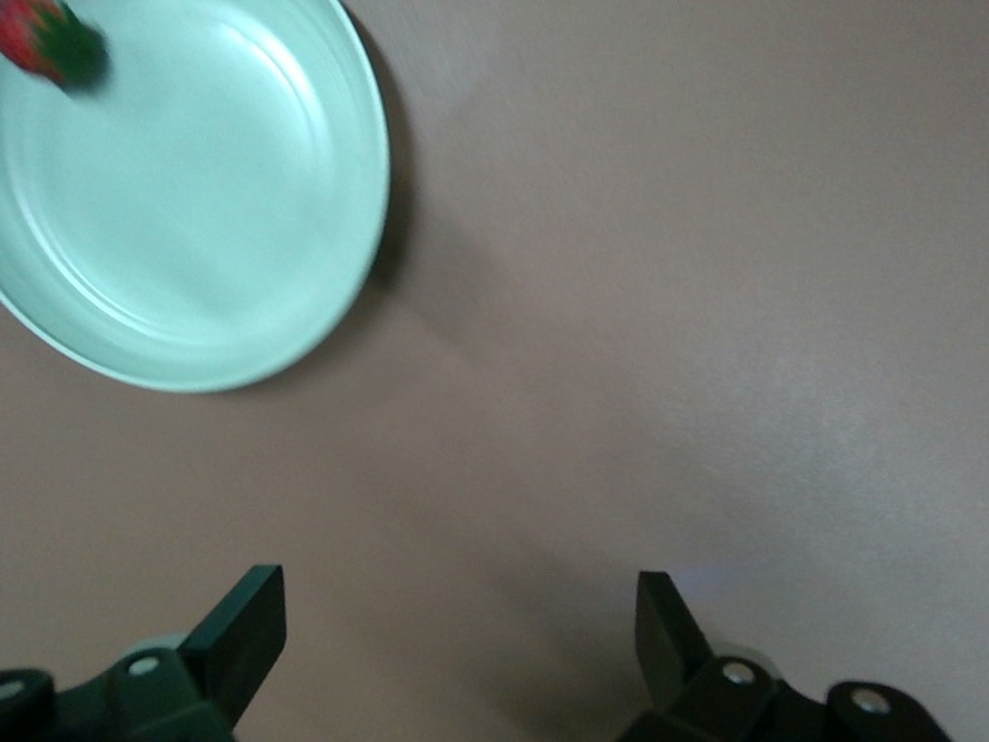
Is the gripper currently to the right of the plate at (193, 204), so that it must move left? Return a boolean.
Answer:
True
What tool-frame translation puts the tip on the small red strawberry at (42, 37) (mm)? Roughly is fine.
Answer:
Left by 170 mm; up by 189 mm; forward by 88 mm
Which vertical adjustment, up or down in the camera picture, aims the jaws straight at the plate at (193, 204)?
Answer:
Up
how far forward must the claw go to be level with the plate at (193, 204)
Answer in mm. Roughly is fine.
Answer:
Approx. 116 mm
